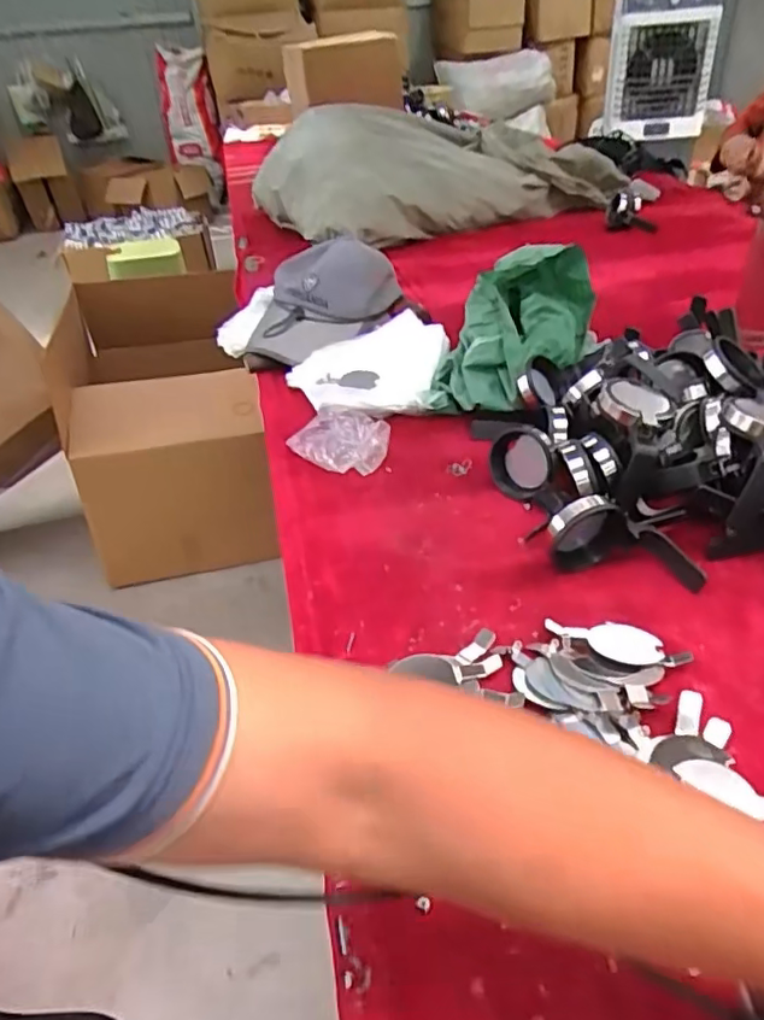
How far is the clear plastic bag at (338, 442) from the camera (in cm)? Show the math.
Edges: (286, 440), (388, 453)
Real size ≈ 11.3 cm
Size in the image = √((388 − 286)² + (453 − 440)²) = 103 px
Focal length ≈ 690 px
Depth = focal length × real size / size in the image = 690 × 11.3 / 103 = 75.7 cm
